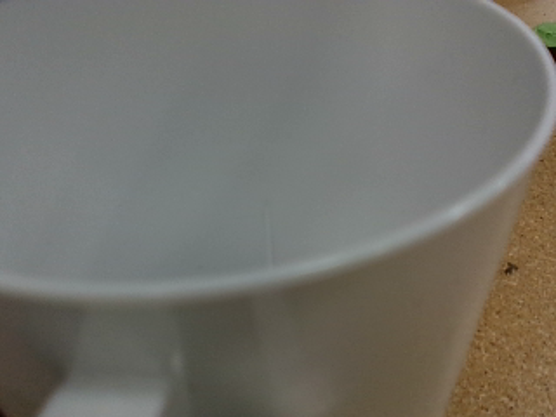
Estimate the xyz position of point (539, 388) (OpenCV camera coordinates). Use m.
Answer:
(0.094, 0.067, 0.199)

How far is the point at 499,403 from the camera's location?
0.19 m

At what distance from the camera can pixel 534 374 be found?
20.3cm

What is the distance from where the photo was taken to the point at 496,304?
231mm

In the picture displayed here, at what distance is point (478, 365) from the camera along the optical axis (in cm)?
20.7

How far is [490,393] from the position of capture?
19.8cm

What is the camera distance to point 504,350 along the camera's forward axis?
0.697 ft

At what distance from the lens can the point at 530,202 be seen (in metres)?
0.28

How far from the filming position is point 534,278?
0.24 meters

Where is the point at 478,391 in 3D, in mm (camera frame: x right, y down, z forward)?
(71, 68, 198)

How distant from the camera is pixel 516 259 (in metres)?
0.25
